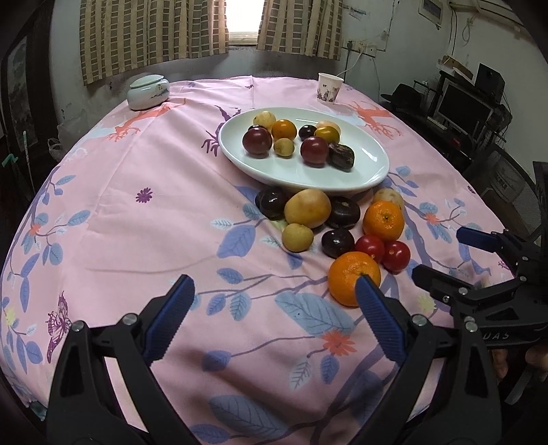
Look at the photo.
the surface at x=125, y=141 camera range: 32.8cm
est. distance the surface at x=125, y=141 to the surface at x=427, y=145: 70.4cm
3D dist the surface at x=387, y=226 to the surface at x=414, y=224: 8.8cm
more distant of the surface at x=414, y=224 / the surface at x=427, y=145: The surface at x=427, y=145
the surface at x=374, y=257 distance to camera: 17.3cm
